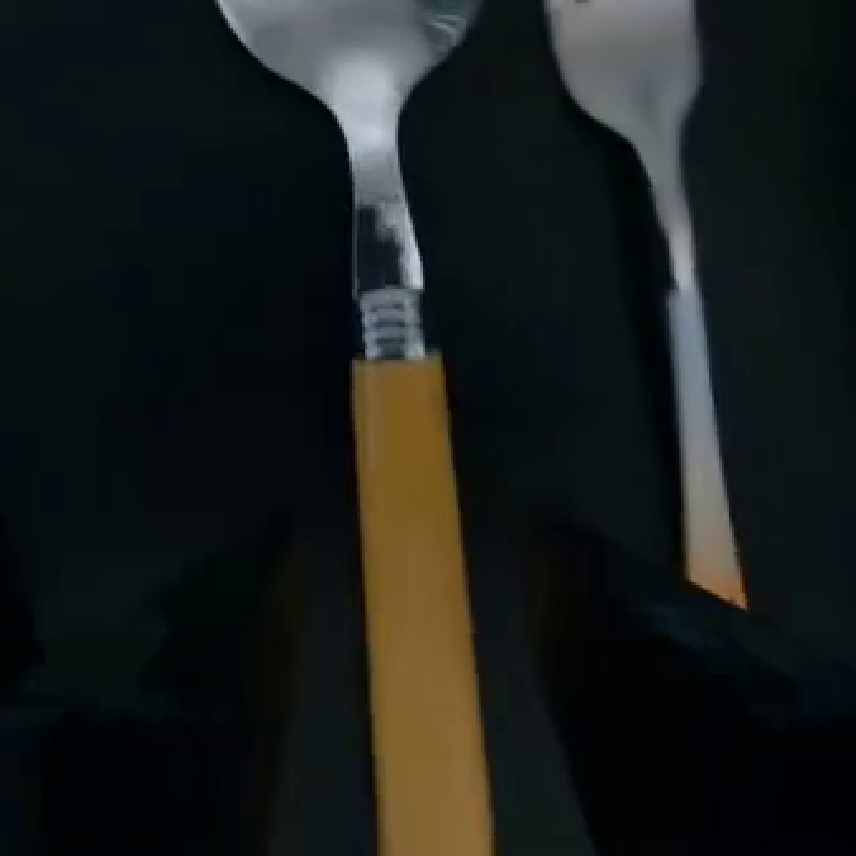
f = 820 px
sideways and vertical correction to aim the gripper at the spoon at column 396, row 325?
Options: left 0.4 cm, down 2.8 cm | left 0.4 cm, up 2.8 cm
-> left 0.4 cm, up 2.8 cm
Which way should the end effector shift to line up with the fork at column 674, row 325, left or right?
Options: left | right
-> right
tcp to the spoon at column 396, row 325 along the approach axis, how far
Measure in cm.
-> 1.1 cm.
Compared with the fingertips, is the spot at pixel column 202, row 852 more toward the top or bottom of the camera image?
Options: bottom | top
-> bottom
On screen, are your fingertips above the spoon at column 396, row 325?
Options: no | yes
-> no
